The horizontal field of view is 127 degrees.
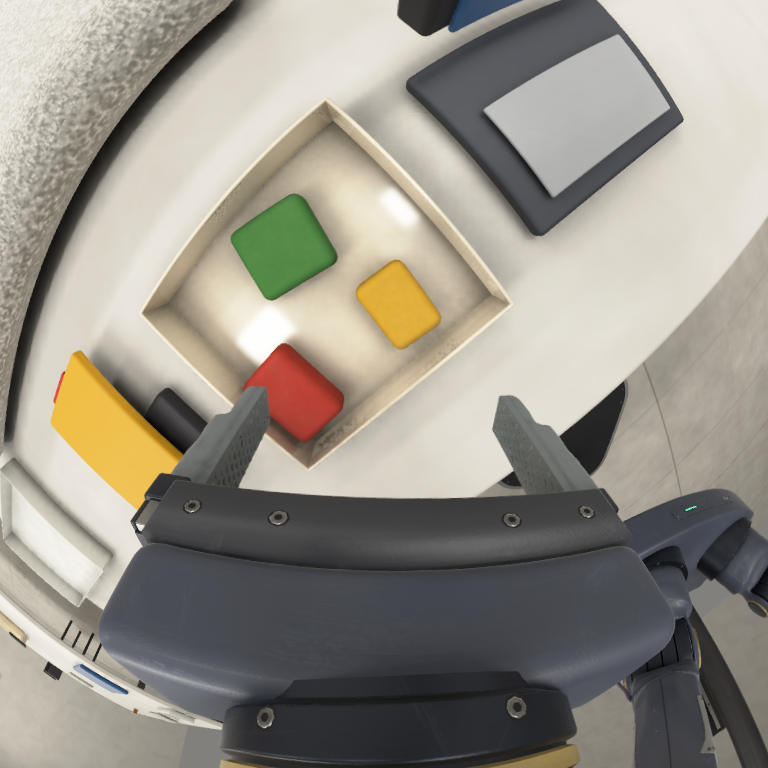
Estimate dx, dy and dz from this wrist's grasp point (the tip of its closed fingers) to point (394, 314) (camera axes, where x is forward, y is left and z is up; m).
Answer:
(0.121, -0.009, 0.070)

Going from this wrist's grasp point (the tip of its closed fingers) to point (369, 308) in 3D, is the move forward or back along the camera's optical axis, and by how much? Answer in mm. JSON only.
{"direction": "forward", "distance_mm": 119}

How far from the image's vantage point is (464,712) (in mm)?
27

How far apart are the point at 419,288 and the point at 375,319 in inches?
1.78

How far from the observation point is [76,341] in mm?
318

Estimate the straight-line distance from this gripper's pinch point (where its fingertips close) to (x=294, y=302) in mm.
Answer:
191

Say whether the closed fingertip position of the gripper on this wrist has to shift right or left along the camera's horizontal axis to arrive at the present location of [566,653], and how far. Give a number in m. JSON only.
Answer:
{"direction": "right", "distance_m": 0.029}

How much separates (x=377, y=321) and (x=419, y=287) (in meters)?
0.05

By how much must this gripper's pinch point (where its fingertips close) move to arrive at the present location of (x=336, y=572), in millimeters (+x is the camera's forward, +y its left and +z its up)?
(-108, 8, -22)

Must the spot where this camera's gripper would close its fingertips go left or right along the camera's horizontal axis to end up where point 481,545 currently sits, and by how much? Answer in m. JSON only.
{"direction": "right", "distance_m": 0.020}

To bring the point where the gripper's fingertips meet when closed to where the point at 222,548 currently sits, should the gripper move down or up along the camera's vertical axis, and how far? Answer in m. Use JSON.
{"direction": "down", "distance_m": 0.020}

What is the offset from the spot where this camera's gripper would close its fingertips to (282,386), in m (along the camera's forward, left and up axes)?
(0.145, 0.093, 0.010)

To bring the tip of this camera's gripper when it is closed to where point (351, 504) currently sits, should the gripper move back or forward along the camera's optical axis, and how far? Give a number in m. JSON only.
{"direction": "back", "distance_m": 0.091}

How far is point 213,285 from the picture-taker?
300mm

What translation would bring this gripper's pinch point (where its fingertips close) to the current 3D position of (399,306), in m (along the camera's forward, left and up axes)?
(0.118, -0.013, 0.076)

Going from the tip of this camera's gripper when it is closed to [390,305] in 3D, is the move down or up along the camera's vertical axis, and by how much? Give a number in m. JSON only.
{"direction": "up", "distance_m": 0.077}

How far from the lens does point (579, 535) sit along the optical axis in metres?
0.06

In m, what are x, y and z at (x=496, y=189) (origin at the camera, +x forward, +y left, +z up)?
(0.275, -0.105, 0.181)

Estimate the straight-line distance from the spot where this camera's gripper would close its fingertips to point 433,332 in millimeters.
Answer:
180

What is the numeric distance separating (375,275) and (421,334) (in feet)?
0.21
